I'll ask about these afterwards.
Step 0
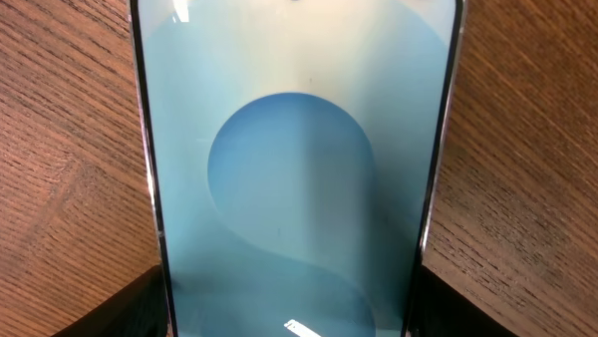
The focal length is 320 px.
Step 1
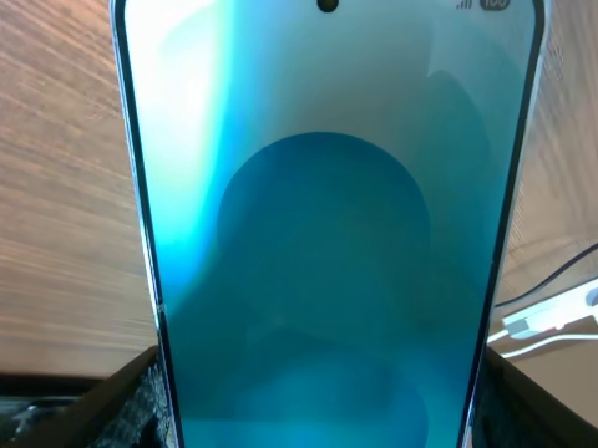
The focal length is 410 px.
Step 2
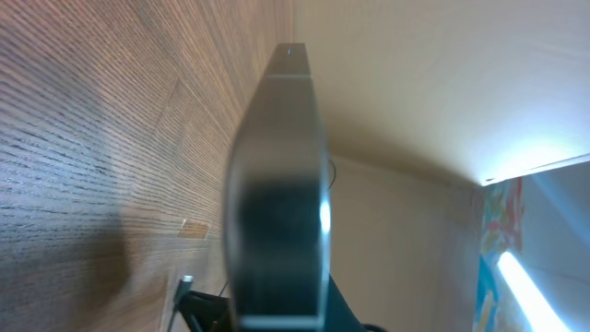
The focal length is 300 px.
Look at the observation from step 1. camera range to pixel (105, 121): 6.1 inches
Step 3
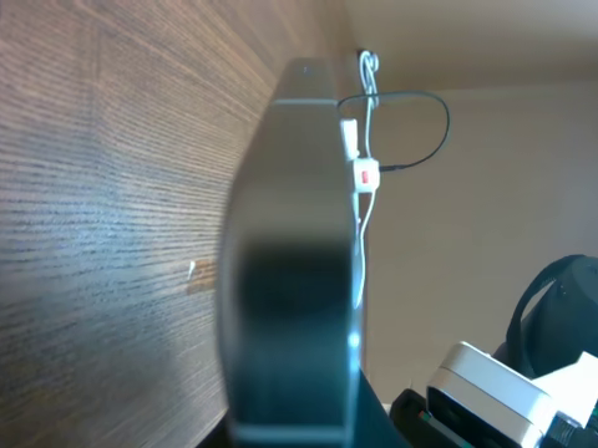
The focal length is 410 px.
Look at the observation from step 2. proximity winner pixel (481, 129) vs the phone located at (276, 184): The phone located at (276, 184)
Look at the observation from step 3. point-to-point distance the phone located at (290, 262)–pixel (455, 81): 39.7 inches
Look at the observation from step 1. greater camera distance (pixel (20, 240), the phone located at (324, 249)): Pixel (20, 240)
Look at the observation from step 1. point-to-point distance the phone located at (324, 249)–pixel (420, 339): 1.1 inches
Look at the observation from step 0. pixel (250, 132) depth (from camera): 2.9 inches
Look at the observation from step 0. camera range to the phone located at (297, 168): 3.0 inches
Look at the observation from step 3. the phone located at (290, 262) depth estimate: 2.0 inches
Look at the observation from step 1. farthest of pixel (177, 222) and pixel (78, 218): Pixel (78, 218)
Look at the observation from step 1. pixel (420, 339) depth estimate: 3.3 inches
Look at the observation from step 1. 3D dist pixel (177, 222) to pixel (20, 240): 6.9 inches
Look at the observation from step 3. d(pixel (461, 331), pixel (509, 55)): 24.4 inches
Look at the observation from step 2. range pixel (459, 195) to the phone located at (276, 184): 48.4 inches
